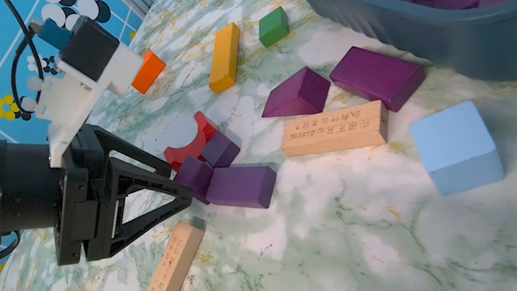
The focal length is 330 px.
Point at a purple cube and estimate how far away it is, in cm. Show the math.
Position in the image: (384, 78)
Endpoints: (342, 59), (413, 92)
Size in pixels = √((413 - 342)² + (92 - 59)²) = 78 px
Real size ≈ 5.7 cm
Distance = focal length × real size / size in pixels = 330 × 5.7 / 78 = 24.1 cm
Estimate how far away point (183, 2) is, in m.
0.60
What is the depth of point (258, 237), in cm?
24.5
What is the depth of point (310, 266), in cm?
20.9
